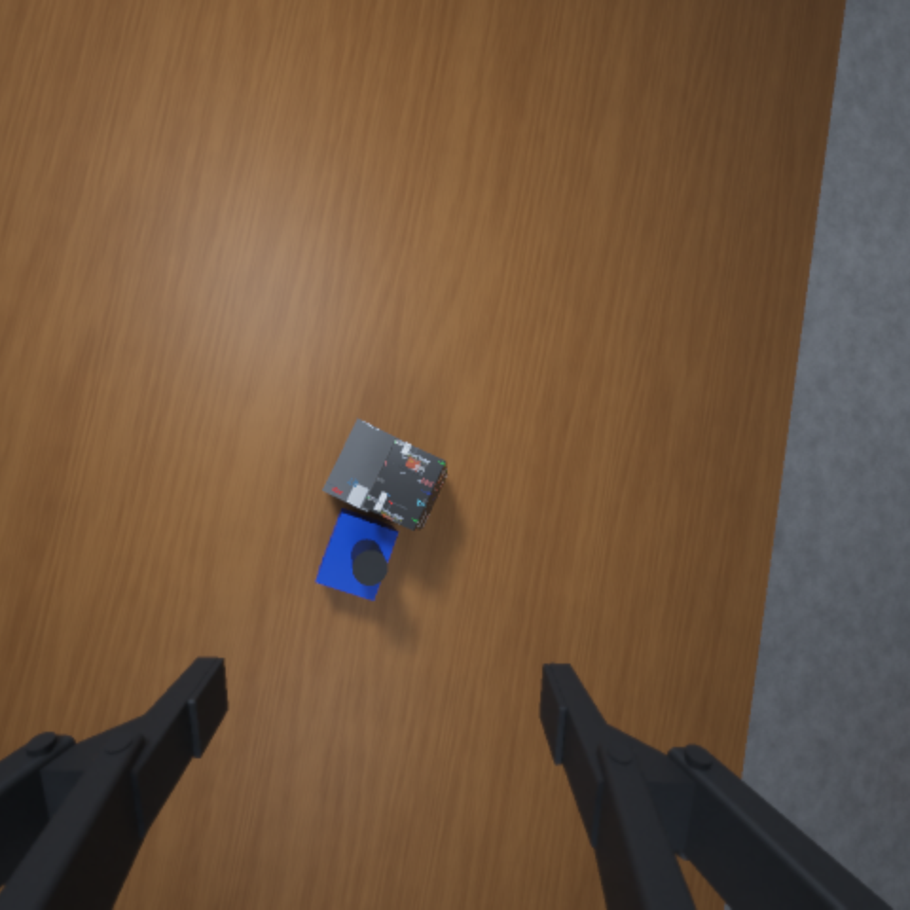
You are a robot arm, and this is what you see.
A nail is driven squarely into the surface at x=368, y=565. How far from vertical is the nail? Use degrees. approx. 1°
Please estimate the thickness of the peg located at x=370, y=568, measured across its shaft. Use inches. approx. 1.1 inches
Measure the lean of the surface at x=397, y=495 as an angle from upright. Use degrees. approx. 74°
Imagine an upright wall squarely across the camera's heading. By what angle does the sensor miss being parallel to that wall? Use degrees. approx. 76°
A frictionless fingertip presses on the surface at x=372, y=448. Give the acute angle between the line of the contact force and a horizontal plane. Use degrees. approx. 90°
